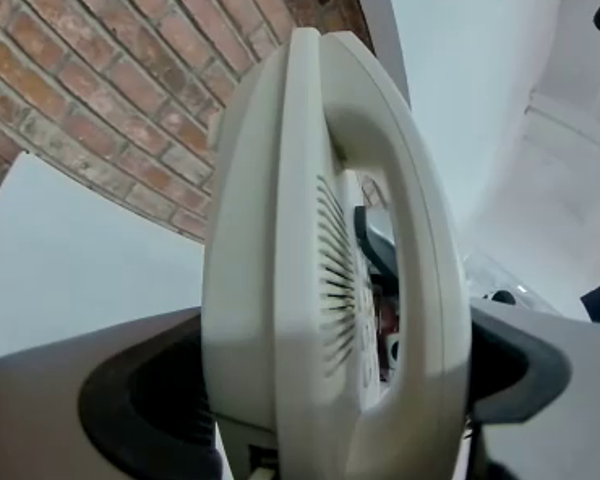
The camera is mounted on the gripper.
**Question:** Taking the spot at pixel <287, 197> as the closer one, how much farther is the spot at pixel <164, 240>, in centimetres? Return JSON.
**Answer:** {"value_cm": 47.6}

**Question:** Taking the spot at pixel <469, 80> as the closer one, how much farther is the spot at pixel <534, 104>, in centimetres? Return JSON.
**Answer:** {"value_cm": 56.6}

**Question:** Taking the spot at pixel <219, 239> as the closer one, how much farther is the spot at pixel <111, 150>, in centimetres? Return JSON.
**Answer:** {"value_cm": 30.7}

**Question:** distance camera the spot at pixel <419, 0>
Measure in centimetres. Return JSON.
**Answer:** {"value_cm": 30.9}

